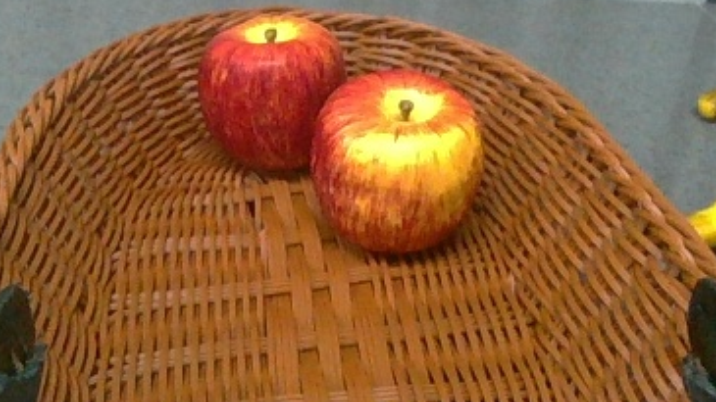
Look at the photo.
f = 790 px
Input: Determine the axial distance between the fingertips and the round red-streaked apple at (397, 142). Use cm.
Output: 18.0
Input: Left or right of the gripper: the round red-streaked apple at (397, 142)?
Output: right
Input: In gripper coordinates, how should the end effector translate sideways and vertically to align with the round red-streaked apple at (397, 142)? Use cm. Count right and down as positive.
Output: 3.8, 8.5
